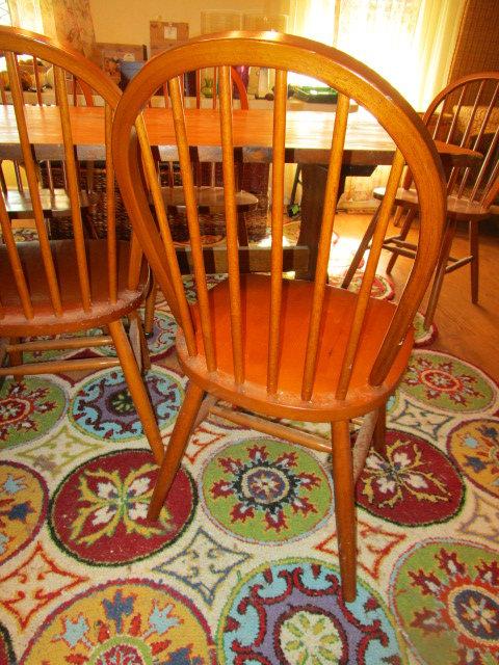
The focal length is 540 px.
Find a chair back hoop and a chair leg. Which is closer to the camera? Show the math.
Chair back hoop: pixel (346, 88), depth ≈ 66.2 cm
Chair leg: pixel (345, 506), depth ≈ 100.3 cm
Depths: 66.2 < 100.3
Closer to the camera: chair back hoop
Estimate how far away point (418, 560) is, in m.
1.161
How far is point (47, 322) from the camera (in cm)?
107.8
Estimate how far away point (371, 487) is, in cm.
132.9
